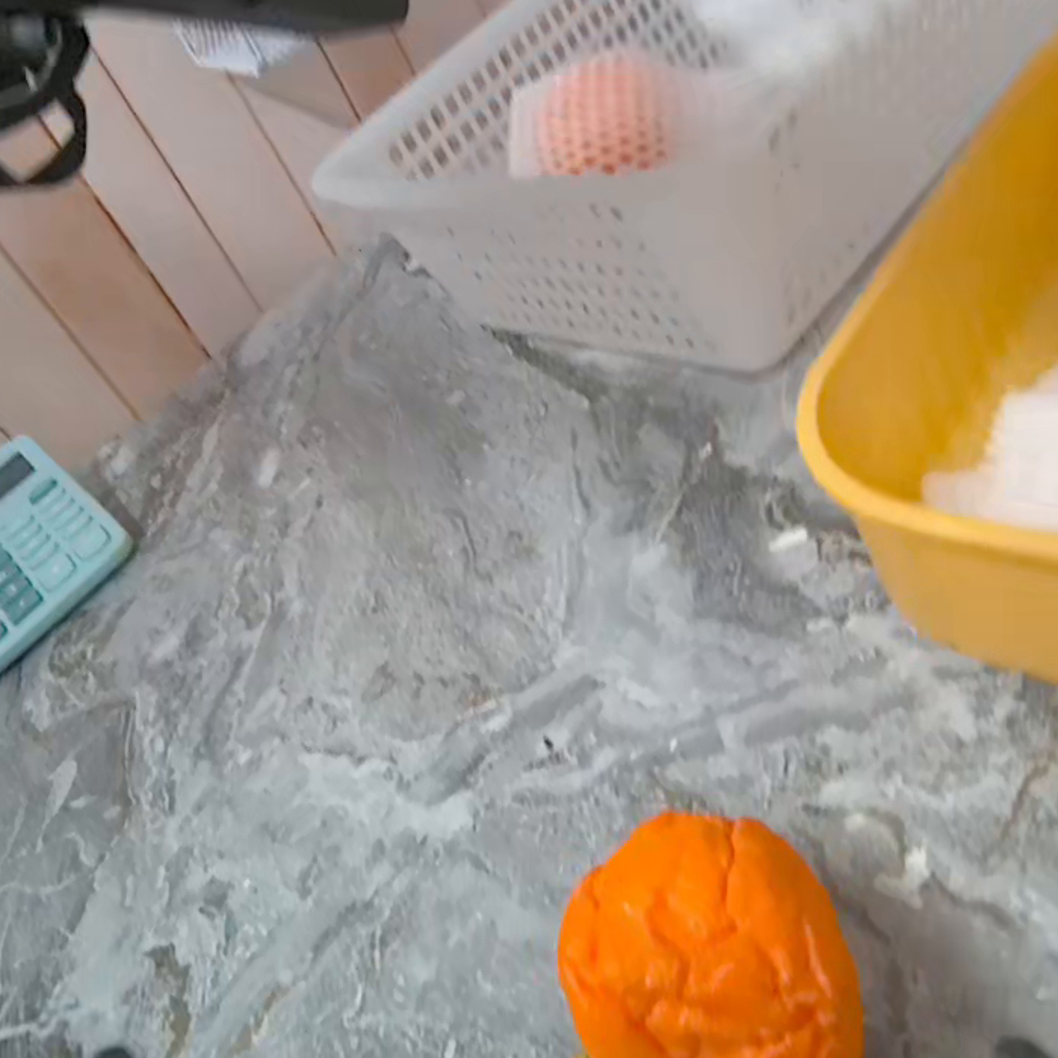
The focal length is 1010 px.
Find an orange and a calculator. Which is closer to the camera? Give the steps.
Orange: pixel (705, 963), depth ≈ 18.6 cm
Calculator: pixel (11, 547), depth ≈ 56.5 cm
Depths: 18.6 < 56.5
Closer: orange
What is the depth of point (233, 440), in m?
0.601
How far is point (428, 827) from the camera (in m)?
0.323
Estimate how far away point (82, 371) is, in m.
0.684
